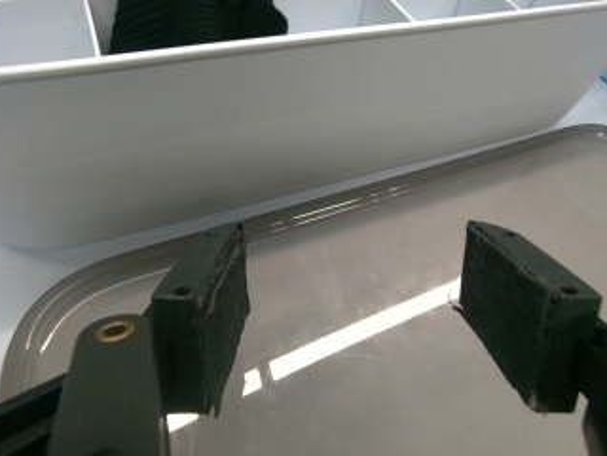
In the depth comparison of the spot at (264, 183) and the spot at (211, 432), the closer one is the spot at (211, 432).
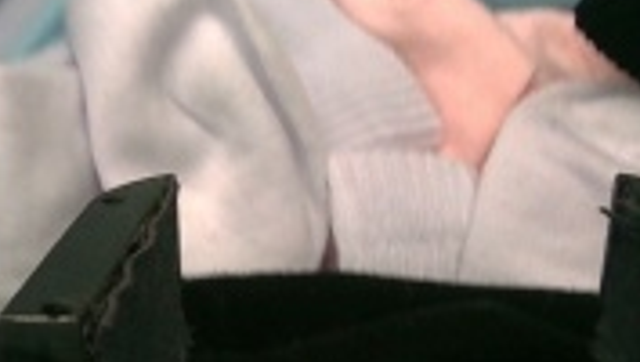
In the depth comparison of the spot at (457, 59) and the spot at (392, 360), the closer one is the spot at (392, 360).
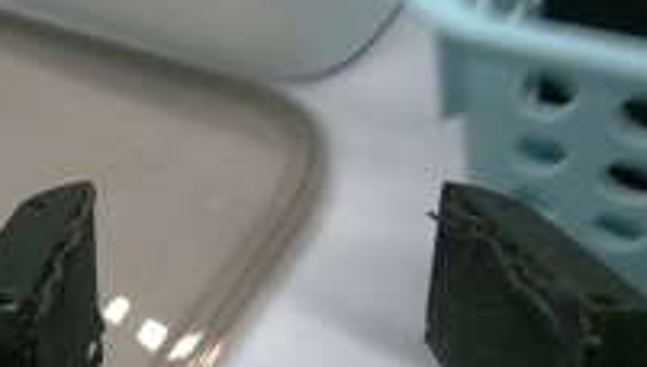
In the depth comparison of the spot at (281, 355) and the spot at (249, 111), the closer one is the spot at (281, 355).
